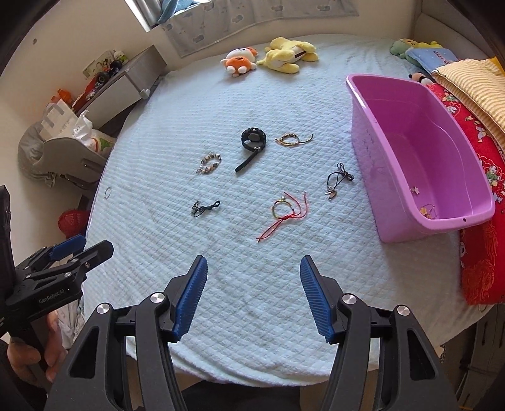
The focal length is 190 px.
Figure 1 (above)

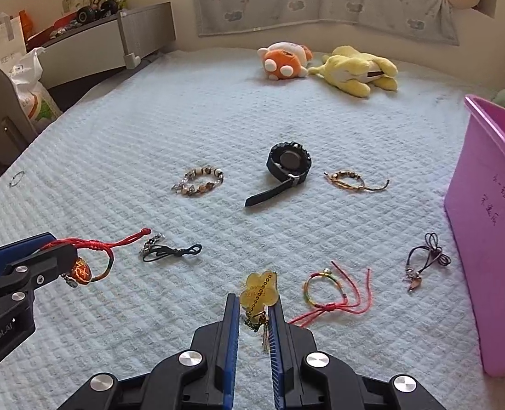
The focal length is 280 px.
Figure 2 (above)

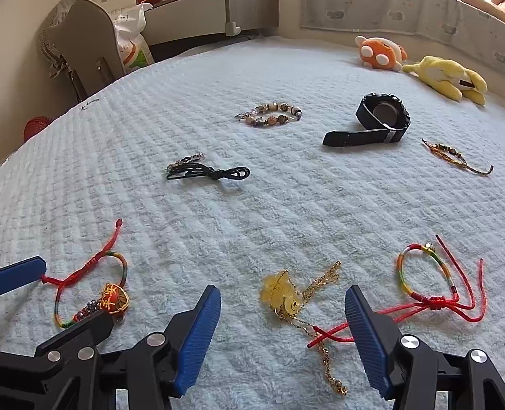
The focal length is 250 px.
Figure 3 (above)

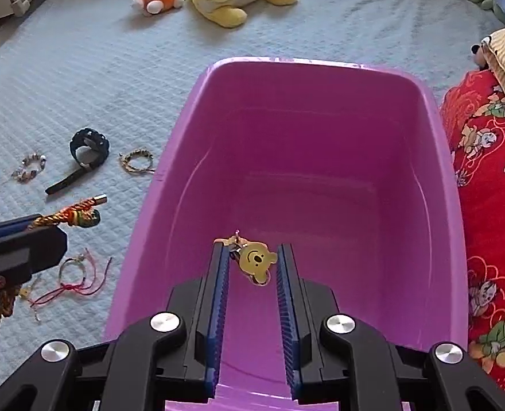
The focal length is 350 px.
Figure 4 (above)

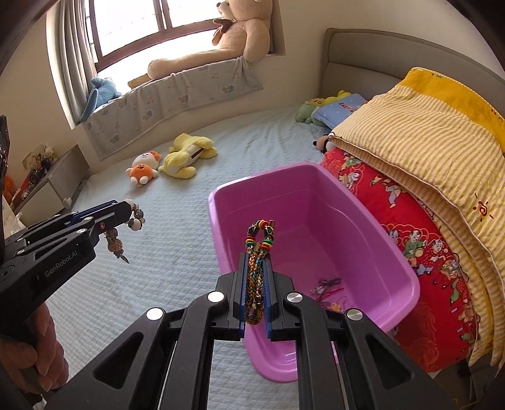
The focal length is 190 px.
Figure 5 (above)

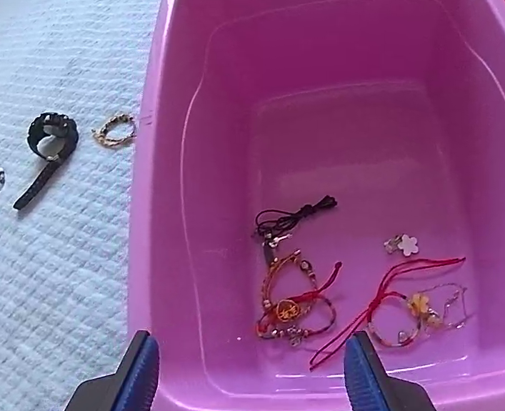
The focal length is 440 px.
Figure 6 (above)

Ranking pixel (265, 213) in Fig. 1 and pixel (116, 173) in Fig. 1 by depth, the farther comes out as pixel (116, 173) in Fig. 1.
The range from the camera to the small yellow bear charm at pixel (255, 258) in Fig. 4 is 0.13m.
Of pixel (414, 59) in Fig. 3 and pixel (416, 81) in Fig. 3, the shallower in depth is pixel (416, 81) in Fig. 3.
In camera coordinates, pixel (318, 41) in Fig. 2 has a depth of 1.04m.
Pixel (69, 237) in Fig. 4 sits 0.47m from the camera.
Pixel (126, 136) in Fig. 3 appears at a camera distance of 0.31m.
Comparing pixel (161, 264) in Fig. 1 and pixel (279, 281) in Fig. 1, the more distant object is pixel (161, 264) in Fig. 1.
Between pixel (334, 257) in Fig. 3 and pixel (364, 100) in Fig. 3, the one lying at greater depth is pixel (364, 100) in Fig. 3.
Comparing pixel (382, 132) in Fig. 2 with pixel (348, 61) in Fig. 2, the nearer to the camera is pixel (382, 132) in Fig. 2.
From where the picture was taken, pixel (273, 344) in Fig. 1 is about 0.32m away.
